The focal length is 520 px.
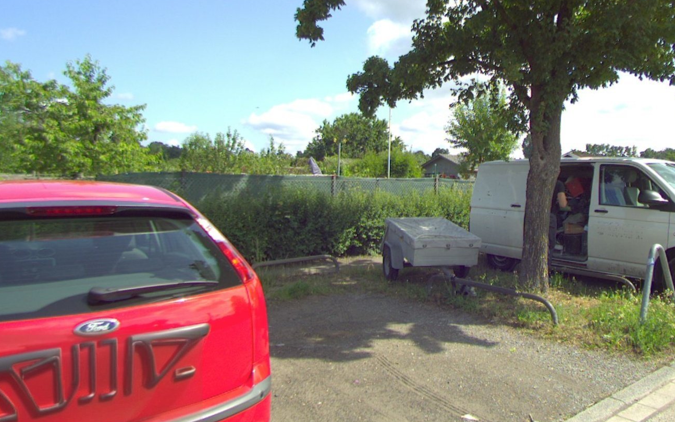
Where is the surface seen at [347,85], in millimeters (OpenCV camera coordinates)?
(199, -2065, 8798)

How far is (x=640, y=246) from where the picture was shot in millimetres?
6693

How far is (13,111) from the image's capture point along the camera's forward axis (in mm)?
13935

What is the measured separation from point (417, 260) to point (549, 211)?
2203 millimetres

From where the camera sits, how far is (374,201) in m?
10.6

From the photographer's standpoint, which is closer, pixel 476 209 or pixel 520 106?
pixel 520 106

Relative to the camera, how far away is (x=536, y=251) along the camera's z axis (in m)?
6.32

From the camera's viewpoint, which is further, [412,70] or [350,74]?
[350,74]

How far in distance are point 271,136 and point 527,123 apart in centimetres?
1776

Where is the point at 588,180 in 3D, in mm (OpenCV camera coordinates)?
(4250, -492, 8392)

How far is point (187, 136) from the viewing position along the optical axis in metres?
23.6

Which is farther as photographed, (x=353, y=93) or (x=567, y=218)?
(x=353, y=93)

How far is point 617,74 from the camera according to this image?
677 centimetres

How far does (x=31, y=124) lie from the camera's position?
13.2 metres

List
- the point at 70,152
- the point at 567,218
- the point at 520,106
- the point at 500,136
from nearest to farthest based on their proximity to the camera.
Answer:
the point at 500,136 → the point at 520,106 → the point at 567,218 → the point at 70,152

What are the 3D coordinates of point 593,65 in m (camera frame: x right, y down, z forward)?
(3.40, -1.85, 6.50)

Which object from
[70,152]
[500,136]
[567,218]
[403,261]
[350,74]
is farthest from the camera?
[70,152]

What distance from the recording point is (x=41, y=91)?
12.9 m

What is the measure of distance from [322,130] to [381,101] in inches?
2059

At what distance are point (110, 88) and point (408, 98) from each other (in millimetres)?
8615

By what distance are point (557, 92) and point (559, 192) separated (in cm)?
185

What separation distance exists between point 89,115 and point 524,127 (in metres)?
10.2

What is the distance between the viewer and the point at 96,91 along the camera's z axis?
13.9 meters
